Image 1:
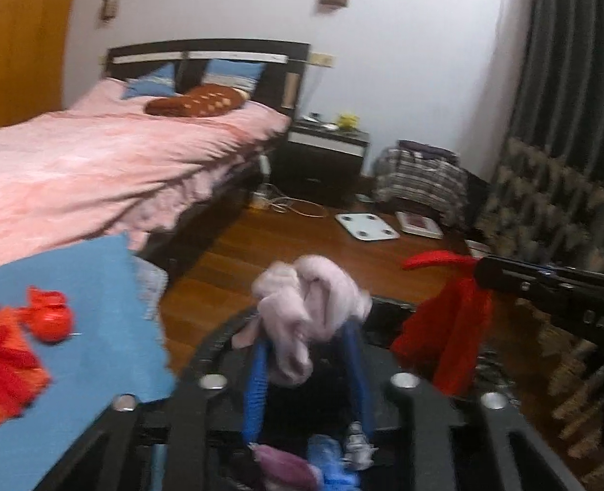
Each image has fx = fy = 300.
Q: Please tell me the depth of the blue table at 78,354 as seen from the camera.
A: 23 centimetres
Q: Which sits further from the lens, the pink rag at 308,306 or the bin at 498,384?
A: the bin
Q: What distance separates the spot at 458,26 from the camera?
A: 144 centimetres
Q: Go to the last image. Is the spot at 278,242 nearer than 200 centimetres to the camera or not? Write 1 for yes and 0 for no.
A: 1
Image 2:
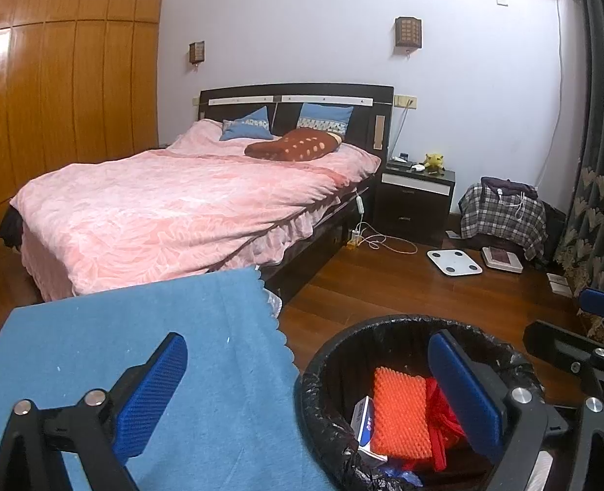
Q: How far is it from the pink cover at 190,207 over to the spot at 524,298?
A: 169 centimetres
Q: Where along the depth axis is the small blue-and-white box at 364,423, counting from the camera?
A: 36 centimetres
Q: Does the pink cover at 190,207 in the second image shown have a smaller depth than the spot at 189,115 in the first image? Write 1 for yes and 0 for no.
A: 1
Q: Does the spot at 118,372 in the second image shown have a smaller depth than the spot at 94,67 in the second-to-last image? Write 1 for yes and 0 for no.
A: 1
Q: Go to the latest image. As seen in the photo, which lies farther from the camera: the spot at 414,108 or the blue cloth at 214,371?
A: the spot at 414,108
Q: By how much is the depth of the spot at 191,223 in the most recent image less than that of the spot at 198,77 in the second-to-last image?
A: 103 centimetres
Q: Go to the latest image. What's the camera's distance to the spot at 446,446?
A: 34 centimetres
